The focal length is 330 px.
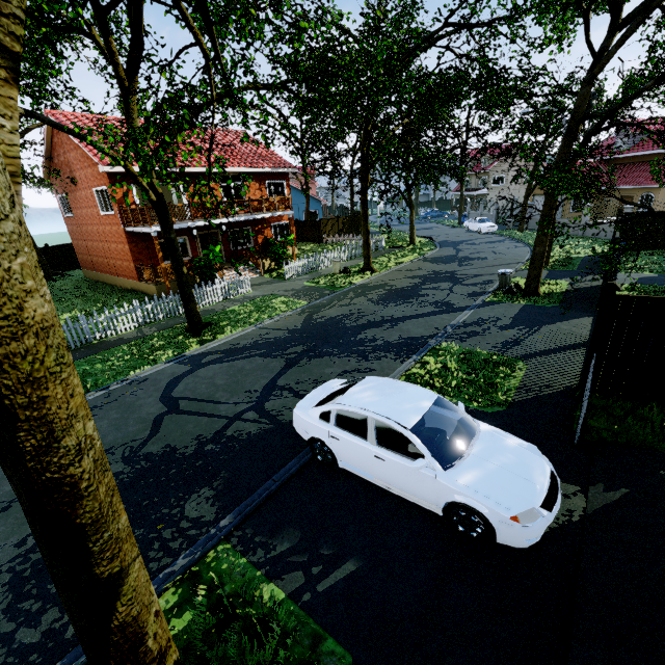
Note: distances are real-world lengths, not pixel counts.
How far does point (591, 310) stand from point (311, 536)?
13.4m

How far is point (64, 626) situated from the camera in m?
4.32

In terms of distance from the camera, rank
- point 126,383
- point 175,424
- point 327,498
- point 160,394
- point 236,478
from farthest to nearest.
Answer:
point 126,383 > point 160,394 > point 175,424 > point 236,478 > point 327,498

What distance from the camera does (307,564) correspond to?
4.74 meters

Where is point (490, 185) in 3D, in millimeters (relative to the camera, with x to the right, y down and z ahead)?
(23322, -21640, 48938)

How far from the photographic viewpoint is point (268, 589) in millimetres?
4492

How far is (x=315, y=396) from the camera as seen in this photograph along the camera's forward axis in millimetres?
7000

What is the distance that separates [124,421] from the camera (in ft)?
27.5

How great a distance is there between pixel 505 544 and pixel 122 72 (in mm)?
14675

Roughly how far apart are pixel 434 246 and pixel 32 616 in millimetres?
30400

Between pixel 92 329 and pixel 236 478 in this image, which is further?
pixel 92 329

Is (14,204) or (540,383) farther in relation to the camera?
(540,383)

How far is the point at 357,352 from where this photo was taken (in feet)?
36.2

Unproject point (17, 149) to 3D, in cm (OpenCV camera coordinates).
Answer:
(-167, -97, 176)

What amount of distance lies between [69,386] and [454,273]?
20406mm

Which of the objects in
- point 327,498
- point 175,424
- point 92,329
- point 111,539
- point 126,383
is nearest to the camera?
point 111,539

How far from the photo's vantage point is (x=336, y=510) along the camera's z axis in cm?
553

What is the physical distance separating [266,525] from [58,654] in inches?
109

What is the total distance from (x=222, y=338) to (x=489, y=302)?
11.4m

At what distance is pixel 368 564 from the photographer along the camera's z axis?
4.66 metres

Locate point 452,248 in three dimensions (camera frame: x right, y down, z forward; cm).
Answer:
(998, -696, 2766)

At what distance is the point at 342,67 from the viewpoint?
39.1 feet

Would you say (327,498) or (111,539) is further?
(327,498)
